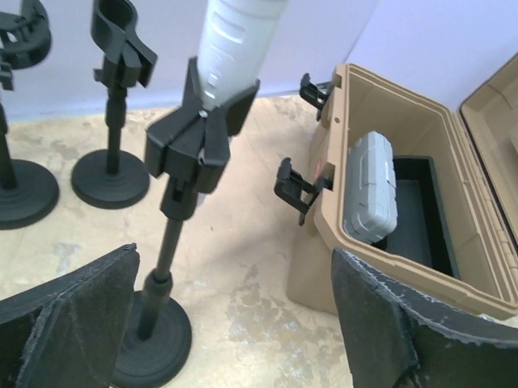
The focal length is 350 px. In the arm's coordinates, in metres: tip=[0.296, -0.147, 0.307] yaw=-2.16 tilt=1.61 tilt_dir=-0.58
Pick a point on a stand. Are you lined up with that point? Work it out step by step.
Stand: pixel (111, 179)
Spot straight below the gripper: below the picture
Error right in the picture ≈ -0.123 m
Error up in the picture ≈ 0.279 m
Picture right, in the arm's axes = (cos(yaw), sin(yaw)) = (cos(-2.16), sin(-2.16)) = (-0.556, -0.831)
Picture up, in the arm's axes = (-sin(yaw), cos(yaw)) = (0.831, -0.556)
Move = error right * picture right + error up * picture up = -0.123 * (-0.556, -0.831) + 0.279 * (0.831, -0.556) = (0.300, -0.053) m
Goal = tip + move = (0.296, -0.147) + (0.300, -0.053) = (0.596, -0.200) m
Distance to move = sqrt(0.300^2 + (-0.053)^2) = 0.305 m
Lined up (within 0.02 m)? 0.305 >= 0.02, so no
